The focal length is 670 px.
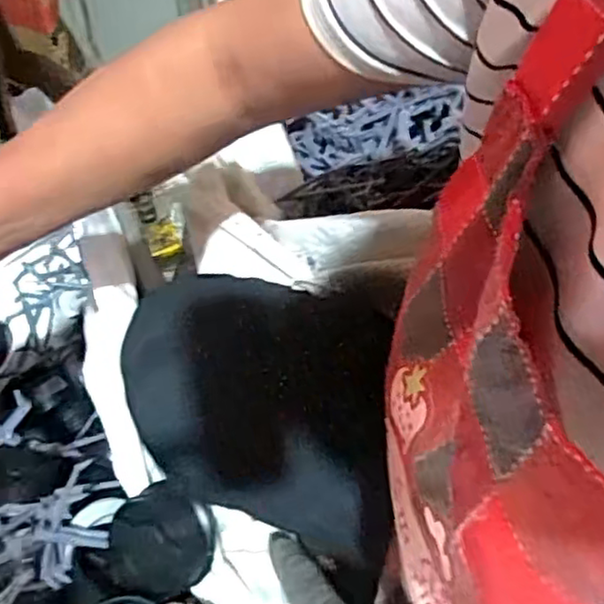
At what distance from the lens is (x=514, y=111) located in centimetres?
22.8

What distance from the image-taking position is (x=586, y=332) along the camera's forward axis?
0.213 metres

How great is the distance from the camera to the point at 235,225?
0.531m

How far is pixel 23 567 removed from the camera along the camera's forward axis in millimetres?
546

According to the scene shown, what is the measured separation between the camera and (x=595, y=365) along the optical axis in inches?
8.29

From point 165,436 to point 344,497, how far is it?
0.373ft

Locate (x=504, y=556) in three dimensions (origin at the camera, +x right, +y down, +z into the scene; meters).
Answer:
(0.053, 0.067, 0.194)

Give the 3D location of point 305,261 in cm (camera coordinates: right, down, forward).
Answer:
(0.0, -3.4, 51.1)

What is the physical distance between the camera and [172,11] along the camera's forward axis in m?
0.748

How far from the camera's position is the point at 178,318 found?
0.395m

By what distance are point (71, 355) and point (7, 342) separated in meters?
0.096

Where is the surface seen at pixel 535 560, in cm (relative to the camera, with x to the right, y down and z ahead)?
(5.8, 6.3, 18.3)

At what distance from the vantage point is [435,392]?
0.266m

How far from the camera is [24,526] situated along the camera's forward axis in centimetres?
57.9
